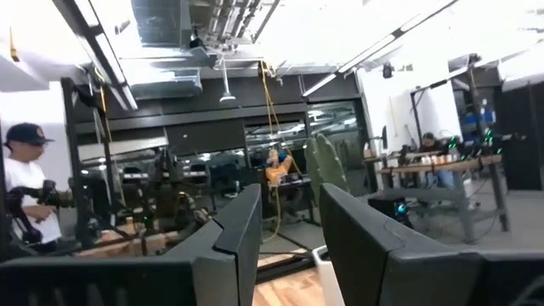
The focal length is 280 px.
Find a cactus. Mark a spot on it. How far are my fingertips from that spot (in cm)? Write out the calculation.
Where the fingertips would meet: pixel (297, 198), depth ≈ 10.9 cm
Cactus: pixel (324, 165), depth ≈ 48.8 cm
Ahead = object depth - fingertip depth = 48.8 - 10.9 = 37.9 cm
Right of the fingertips ≈ 8.4 cm
Down from the fingertips ≈ 0.7 cm
Distance = √(ahead² + right² + down²) = √(37.9² + 8.4² + 0.7²) = 38.8 cm
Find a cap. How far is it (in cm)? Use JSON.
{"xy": [25, 132], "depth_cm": 180.6}
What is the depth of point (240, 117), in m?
5.21
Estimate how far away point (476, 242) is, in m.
2.69
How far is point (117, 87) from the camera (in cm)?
323.9
